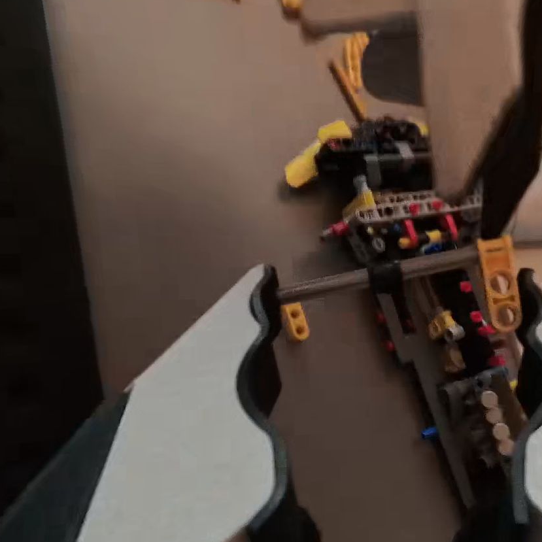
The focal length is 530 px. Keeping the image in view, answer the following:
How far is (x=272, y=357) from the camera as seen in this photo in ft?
0.351

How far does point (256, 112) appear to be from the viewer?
0.291 metres

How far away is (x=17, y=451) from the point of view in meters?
0.184

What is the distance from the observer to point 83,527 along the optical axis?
0.242ft

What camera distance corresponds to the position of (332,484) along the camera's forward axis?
231 millimetres

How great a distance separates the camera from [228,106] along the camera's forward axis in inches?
11.29

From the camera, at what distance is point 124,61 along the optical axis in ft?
0.907

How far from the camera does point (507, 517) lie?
0.217 metres

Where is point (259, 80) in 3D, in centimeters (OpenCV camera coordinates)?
(0.1, -9.8, 30.0)

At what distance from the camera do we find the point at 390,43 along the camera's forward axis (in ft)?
0.556
